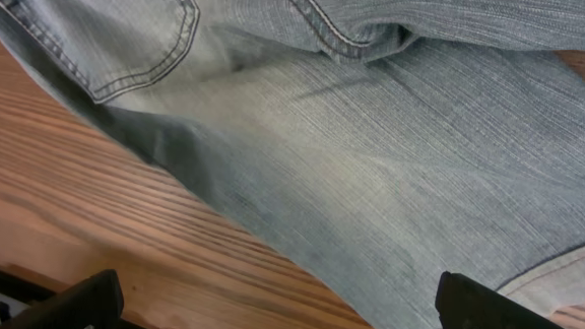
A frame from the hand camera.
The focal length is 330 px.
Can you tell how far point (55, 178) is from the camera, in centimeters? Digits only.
31.5
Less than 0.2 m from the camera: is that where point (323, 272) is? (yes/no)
No
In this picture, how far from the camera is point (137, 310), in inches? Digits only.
13.6
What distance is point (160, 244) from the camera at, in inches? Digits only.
12.0
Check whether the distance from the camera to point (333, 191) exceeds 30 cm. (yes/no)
No
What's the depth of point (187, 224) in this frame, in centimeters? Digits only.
28.8
